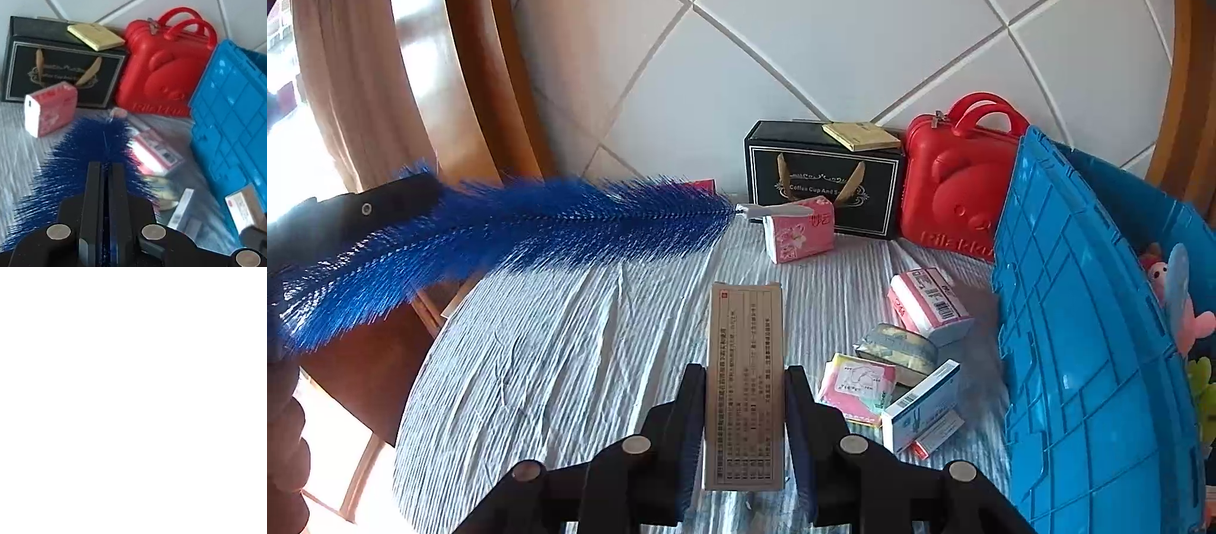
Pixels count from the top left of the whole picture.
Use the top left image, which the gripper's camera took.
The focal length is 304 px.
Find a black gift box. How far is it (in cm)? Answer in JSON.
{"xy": [58, 66], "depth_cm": 69.3}
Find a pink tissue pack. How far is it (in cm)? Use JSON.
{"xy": [49, 108], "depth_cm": 64.1}
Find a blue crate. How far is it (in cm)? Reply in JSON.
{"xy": [265, 129], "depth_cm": 49.0}
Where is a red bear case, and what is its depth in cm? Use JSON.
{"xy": [165, 66], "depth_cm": 73.5}
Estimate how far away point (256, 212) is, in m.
0.211
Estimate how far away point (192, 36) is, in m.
0.789
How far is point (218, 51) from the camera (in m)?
0.653
